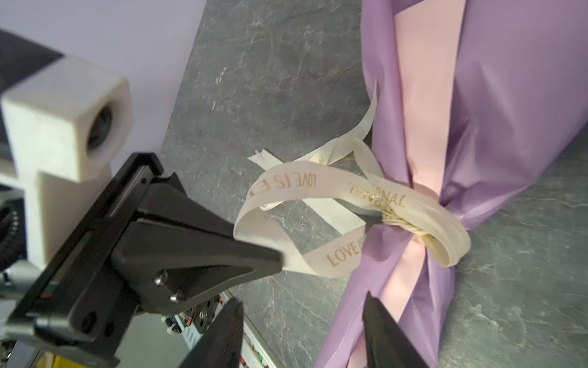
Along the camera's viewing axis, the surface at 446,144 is 7 in out.
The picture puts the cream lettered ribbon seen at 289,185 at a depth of 6 in.
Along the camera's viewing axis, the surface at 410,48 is 8 in out.
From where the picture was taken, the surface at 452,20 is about 7 in away.
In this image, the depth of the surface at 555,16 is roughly 5 in.
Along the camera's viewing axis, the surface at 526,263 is 8 in out.
